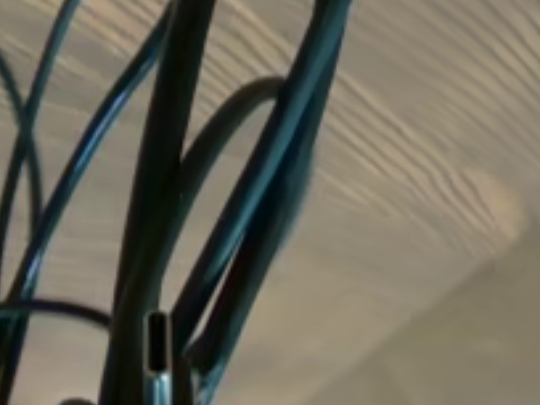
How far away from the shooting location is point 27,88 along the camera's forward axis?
1.241 ft

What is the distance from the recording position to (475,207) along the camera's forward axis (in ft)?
2.585

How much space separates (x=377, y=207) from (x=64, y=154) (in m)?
0.312

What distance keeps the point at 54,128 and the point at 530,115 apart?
416 mm

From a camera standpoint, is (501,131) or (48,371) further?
(501,131)

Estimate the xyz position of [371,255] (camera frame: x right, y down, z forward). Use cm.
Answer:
(8.3, 4.4, 75.4)

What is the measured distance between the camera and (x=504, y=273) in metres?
0.935

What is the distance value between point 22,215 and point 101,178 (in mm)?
47

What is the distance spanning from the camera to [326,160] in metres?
0.577

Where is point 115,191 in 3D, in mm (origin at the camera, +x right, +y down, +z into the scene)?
(-88, -6, 480)

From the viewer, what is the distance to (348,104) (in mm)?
535

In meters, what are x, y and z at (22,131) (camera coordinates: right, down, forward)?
(-0.118, -0.034, 0.398)

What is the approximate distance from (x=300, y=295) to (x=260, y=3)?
0.370 meters

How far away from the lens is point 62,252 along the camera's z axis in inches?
19.67

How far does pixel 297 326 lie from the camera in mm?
807

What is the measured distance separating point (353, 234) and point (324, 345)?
218mm

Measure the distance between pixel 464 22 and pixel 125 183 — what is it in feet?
0.743

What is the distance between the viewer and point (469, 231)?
2.739ft

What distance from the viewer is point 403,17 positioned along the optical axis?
491 mm
